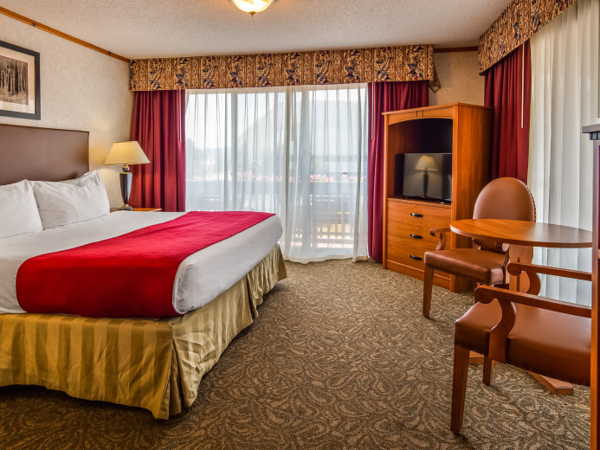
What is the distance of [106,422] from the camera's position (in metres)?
1.81

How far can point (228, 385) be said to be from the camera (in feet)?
6.97

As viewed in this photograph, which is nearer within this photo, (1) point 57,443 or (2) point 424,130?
(1) point 57,443

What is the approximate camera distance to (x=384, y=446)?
1.63m

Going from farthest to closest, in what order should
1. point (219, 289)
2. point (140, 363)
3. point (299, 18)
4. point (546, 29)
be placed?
point (299, 18), point (546, 29), point (219, 289), point (140, 363)

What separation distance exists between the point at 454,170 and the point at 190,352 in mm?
2936

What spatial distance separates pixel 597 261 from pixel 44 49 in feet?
15.5

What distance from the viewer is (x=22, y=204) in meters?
2.92

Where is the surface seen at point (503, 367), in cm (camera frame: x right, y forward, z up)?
(119, 229, -83)

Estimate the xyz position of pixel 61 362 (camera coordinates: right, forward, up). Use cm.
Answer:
(-116, 194, -67)

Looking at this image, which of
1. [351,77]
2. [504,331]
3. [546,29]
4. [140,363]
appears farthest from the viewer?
[351,77]

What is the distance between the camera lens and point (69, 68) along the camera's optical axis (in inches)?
165

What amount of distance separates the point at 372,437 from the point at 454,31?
3.92 metres

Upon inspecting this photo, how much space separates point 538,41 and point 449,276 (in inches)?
84.7

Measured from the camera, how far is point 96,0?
131 inches

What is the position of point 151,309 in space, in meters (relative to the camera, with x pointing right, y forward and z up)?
(-0.67, 1.81, -0.38)

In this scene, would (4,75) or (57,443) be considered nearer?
(57,443)

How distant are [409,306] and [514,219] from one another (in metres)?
1.08

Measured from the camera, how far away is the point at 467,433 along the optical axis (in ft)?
5.59

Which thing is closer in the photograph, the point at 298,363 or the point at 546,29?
the point at 298,363

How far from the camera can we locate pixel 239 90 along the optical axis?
5143mm

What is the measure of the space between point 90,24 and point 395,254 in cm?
389

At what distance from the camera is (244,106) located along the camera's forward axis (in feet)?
16.9
